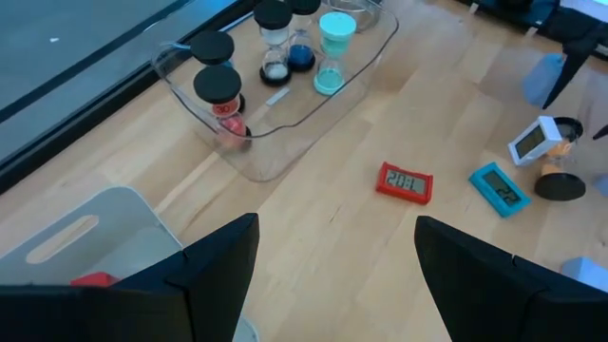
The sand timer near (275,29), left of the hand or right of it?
left
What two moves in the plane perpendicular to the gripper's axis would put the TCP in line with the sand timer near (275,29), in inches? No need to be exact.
The gripper should go 2 in left and 4 in up.
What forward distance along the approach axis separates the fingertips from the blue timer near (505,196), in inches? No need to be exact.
About 9 in, forward only.
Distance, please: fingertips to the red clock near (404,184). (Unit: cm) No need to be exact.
It measures 28 cm.
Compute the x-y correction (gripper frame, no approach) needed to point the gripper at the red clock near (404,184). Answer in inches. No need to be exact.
In the end effector's frame, pointing the fingers straight at the red clock near (404,184) calls for a shift of 4 in right and 3 in down.
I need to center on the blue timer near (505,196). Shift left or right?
I'm going with right.
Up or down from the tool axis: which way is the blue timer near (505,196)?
Move the gripper down.
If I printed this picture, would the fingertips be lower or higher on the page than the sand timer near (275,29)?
In the picture, the fingertips appear lower than the sand timer near (275,29).
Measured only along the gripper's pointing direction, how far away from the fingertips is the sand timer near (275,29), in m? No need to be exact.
0.30 m from the fingertips.
